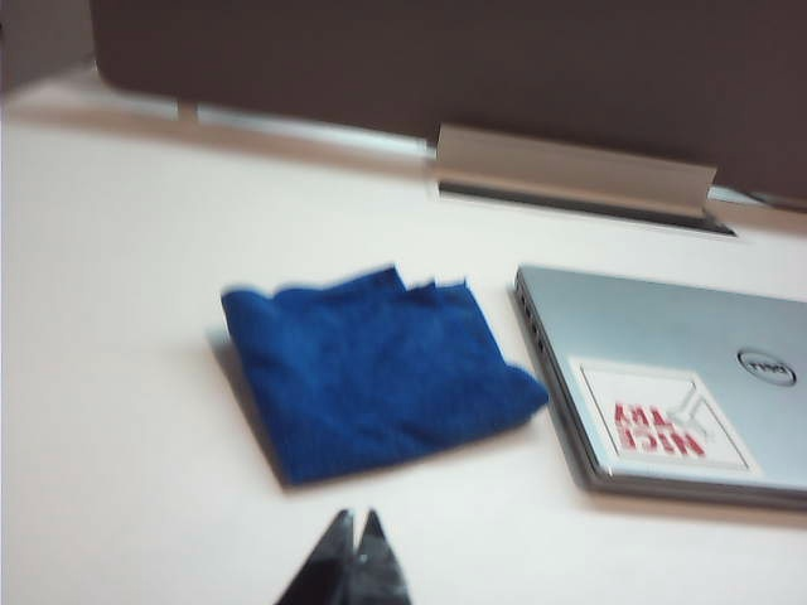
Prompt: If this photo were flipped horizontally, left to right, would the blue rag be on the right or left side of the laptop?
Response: right

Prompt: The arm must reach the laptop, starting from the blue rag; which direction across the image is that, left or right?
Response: right

